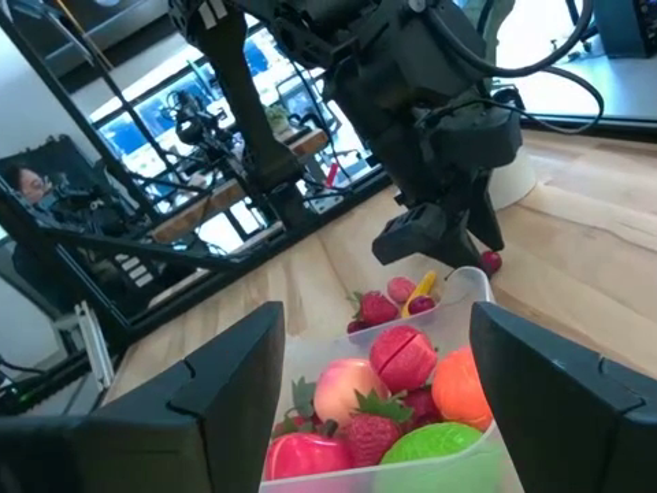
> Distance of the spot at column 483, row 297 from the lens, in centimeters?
26.5 centimeters, roughly.
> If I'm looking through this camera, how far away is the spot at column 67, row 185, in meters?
Approximately 1.878 meters.
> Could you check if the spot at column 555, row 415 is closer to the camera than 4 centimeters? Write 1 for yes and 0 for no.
0
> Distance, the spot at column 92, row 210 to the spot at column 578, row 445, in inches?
The distance is about 85.2 inches.
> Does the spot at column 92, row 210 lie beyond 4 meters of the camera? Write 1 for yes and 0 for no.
0
